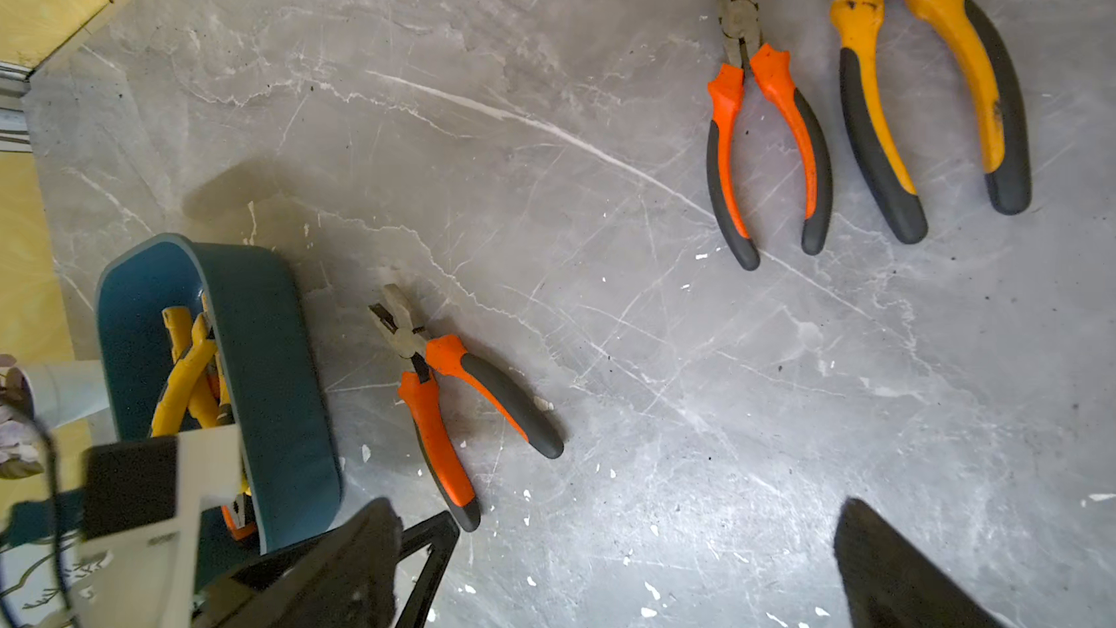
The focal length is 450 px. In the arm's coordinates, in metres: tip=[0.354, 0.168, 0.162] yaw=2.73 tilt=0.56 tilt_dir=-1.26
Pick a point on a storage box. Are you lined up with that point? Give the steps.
Storage box: pixel (266, 351)
Going straight down, the gripper lands at: (721, 355)
Error right in the picture: about -0.313 m
Error up in the picture: about -0.019 m
Picture right, in the arm's axes = (cos(yaw), sin(yaw)) = (cos(2.73), sin(2.73)) = (-0.916, 0.400)
Picture up, in the arm's axes = (-sin(yaw), cos(yaw)) = (-0.400, -0.916)
Move = error right * picture right + error up * picture up = -0.313 * (-0.916, 0.400) + (-0.019) * (-0.400, -0.916) = (0.294, -0.108) m
Target = tip + move = (0.354, 0.168) + (0.294, -0.108) = (0.648, 0.060) m
Length of the move = sqrt(0.294^2 + (-0.108)^2) = 0.313 m
Lined up (within 0.02 m)? 0.313 >= 0.02, so no
